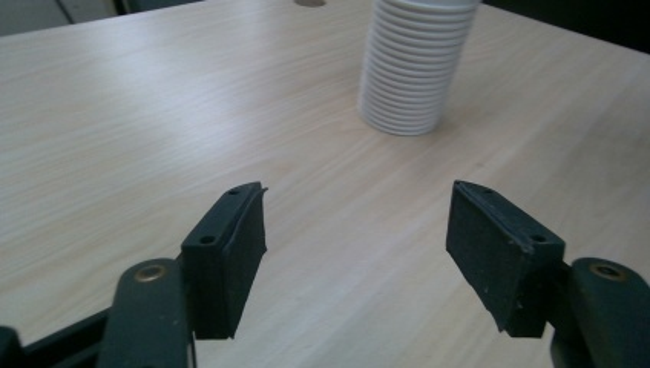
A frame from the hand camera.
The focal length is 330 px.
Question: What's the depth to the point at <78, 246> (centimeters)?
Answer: about 18.8 centimeters

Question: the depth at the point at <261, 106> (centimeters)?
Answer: about 29.7 centimeters

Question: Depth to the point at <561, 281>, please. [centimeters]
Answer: about 6.1 centimeters

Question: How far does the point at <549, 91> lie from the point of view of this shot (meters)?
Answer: about 0.355 meters

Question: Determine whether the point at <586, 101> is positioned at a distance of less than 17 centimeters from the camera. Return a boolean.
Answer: false

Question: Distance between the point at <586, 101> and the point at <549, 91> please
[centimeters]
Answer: about 3.6 centimeters

